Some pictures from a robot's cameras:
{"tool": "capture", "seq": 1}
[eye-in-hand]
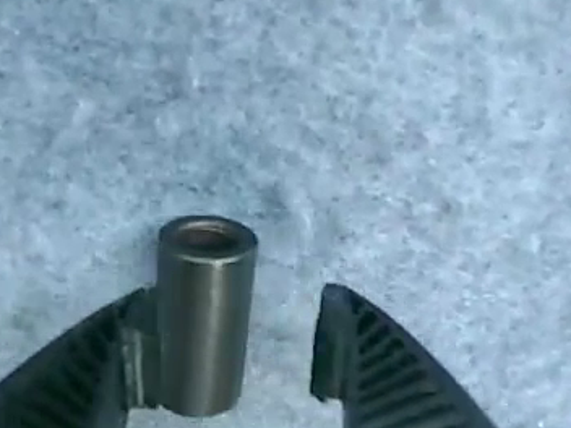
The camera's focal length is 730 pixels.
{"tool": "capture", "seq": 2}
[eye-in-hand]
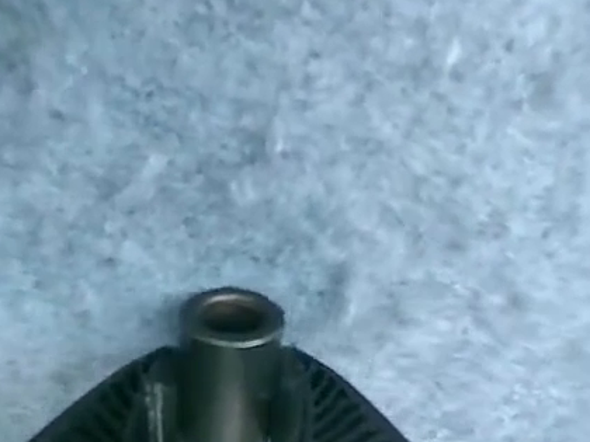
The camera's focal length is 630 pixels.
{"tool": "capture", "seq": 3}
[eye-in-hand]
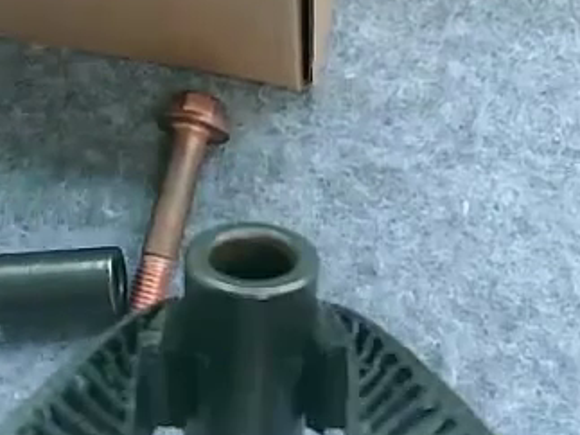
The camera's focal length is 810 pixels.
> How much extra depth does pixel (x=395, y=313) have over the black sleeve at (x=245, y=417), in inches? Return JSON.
{"estimate_in": 3.9}
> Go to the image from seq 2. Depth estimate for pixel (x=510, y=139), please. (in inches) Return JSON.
{"estimate_in": 4.2}
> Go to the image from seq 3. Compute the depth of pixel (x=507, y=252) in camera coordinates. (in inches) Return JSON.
{"estimate_in": 8.6}
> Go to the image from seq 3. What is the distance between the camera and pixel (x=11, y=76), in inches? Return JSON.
{"estimate_in": 9.9}
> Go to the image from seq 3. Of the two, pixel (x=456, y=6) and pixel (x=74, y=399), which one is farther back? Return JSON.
{"estimate": "pixel (x=456, y=6)"}
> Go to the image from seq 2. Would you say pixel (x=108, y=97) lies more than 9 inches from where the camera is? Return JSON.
{"estimate": false}
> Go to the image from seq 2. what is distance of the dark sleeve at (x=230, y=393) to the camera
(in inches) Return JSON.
{"estimate_in": 4.2}
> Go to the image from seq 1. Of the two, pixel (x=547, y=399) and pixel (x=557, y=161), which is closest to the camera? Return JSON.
{"estimate": "pixel (x=557, y=161)"}
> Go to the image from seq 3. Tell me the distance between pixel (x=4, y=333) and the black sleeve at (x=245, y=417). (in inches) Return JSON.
{"estimate_in": 5.2}
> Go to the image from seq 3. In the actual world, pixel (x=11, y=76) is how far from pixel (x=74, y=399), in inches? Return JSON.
{"estimate_in": 6.8}
